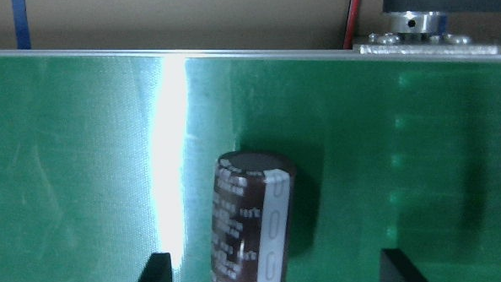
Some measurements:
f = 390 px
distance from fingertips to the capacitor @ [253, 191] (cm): 4
